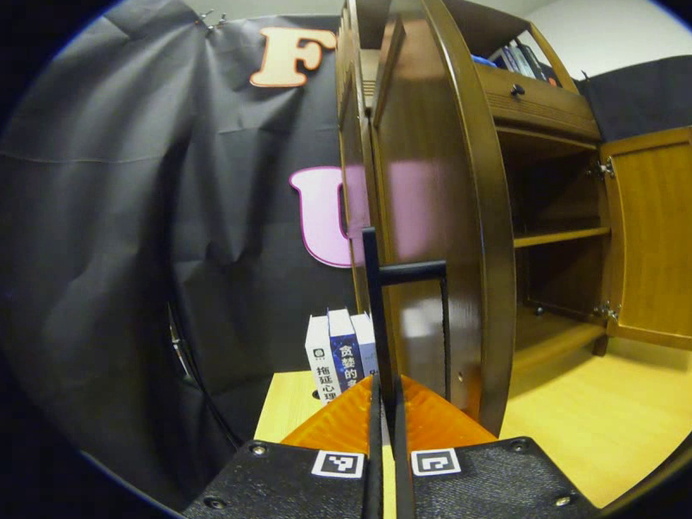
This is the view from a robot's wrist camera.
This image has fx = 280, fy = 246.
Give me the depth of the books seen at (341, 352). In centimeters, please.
36.3 centimeters
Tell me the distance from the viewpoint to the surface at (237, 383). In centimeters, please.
59.5 centimeters
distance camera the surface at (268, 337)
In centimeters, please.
68.6 centimeters
